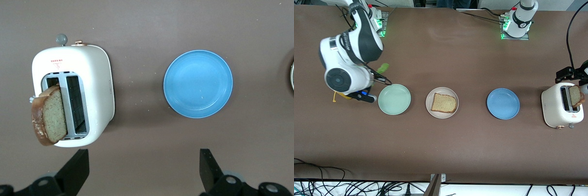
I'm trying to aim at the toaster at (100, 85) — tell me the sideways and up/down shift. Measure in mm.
121 left, 31 up
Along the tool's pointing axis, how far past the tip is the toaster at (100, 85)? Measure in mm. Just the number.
274
